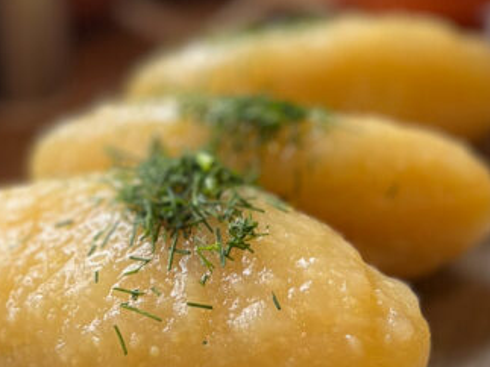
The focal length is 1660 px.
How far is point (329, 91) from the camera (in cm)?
50.9
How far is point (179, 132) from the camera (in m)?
0.47
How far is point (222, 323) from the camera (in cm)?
38.4
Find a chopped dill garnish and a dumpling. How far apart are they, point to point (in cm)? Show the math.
Chopped dill garnish: pixel (187, 208), depth ≈ 40.9 cm
Dumpling: pixel (175, 311), depth ≈ 38.7 cm
Offset in the image plane ≈ 2.2 cm
Depth offset = 40.9 - 38.7 = 2.2 cm
Straight-line distance = √(offset in the image plane² + depth offset²) = √(2.2² + 2.2²) = 3.1 cm
